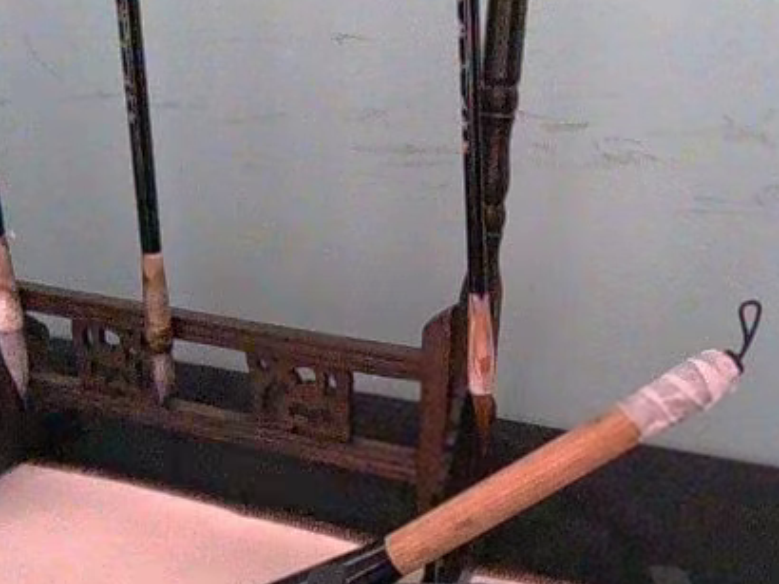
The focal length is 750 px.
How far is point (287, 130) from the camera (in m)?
0.454
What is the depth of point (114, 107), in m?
0.484
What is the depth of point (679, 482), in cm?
41.4
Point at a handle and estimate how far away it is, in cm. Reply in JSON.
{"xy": [684, 390], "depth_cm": 21.2}
